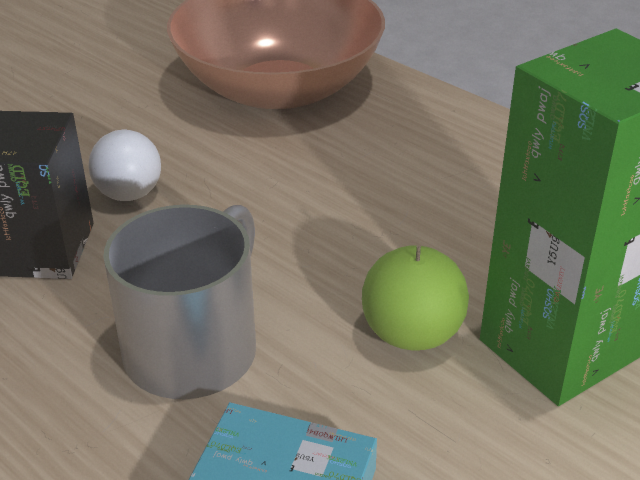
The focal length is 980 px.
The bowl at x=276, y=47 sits 910 millimeters from the camera.
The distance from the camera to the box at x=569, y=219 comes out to 506 millimeters.
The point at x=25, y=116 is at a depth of 652 millimeters.
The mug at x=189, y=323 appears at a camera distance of 544 millimeters.
